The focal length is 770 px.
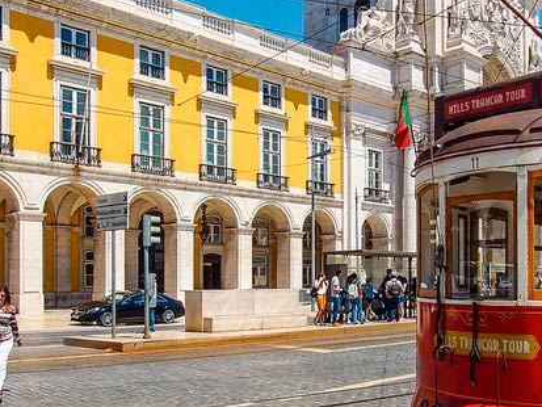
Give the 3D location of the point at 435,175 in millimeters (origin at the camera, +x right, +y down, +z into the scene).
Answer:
(1357, -239, 6437)

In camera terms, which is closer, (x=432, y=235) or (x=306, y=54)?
(x=432, y=235)

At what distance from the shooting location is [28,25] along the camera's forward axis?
2923 centimetres

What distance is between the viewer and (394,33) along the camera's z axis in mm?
46941

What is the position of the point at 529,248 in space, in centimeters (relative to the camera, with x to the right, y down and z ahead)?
(190, 33, 577)

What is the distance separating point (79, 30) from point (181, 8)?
5.62m

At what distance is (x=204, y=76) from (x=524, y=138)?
1201 inches

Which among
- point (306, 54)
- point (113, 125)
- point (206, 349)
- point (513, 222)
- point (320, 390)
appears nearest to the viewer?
point (513, 222)

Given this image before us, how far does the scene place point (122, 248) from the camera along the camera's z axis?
109ft

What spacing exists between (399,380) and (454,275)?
24.1ft

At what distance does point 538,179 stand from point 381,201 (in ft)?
129

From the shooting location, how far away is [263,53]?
3826cm

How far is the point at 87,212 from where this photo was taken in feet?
116

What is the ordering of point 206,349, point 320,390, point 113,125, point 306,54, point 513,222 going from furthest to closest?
point 306,54, point 113,125, point 206,349, point 320,390, point 513,222

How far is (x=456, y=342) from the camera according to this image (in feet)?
20.1

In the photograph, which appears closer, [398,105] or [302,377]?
[302,377]

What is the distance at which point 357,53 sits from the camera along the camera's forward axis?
4381cm

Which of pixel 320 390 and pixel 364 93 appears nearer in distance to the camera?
pixel 320 390

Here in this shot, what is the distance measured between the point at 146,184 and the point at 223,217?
265 inches

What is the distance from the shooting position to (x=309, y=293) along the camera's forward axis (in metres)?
37.8

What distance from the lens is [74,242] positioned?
35084mm

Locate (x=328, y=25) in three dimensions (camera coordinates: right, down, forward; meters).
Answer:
(4.09, -12.67, 54.56)

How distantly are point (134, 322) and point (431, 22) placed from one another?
27878mm
